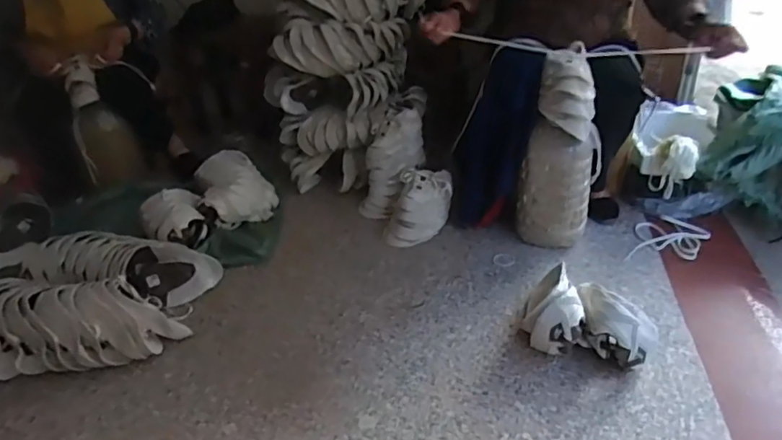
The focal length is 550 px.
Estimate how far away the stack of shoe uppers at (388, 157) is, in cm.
165.2
